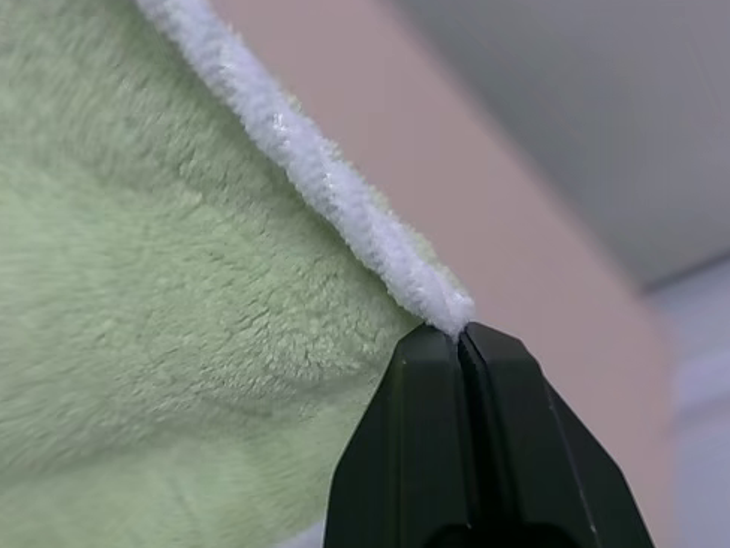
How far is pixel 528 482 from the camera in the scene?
2.43 inches

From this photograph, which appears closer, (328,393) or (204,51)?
(204,51)

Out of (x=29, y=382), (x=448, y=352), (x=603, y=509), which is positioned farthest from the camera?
(x=29, y=382)

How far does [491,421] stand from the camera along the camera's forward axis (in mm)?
70

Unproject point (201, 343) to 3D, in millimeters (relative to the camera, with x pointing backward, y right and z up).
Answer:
(-103, -28, -12)

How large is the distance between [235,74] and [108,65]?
0.076ft

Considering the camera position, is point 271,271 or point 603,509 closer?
point 603,509

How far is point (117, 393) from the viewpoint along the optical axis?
107 mm

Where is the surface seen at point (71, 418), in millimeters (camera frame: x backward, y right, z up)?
(-113, -56, -27)

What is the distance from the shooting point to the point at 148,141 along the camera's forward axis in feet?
0.305

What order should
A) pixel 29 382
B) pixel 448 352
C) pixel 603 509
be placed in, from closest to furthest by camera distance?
pixel 603 509 < pixel 448 352 < pixel 29 382

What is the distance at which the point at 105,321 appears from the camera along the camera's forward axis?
0.102m

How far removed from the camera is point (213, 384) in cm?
10.6

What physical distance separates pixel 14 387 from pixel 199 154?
0.059 metres

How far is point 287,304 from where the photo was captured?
10.0 cm

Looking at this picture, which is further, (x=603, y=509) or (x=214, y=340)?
(x=214, y=340)

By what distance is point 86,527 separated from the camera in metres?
0.125

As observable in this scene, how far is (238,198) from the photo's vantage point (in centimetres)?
9.7

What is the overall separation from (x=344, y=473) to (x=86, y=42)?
0.070 metres

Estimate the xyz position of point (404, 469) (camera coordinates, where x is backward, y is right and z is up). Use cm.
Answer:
(-6.4, 0.4, -2.1)

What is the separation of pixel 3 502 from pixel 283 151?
10.1 centimetres

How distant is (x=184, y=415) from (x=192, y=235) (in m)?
0.034
